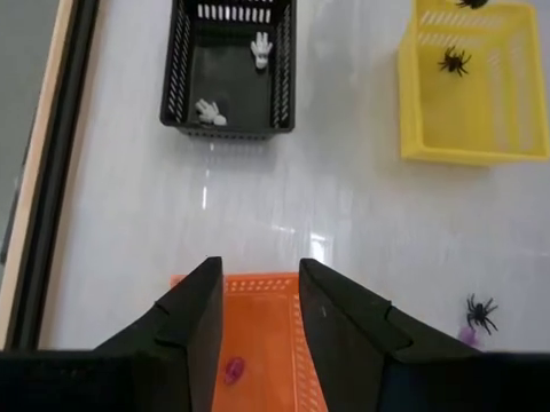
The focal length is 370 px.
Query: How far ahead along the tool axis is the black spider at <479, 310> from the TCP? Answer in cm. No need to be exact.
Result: 18 centimeters
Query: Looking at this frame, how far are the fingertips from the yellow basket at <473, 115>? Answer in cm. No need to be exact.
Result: 37 centimeters
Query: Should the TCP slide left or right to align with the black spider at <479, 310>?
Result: Right
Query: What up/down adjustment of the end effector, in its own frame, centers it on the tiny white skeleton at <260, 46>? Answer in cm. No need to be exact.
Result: Up: 8 centimeters
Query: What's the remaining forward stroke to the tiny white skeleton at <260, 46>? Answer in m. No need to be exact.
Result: 0.31 meters
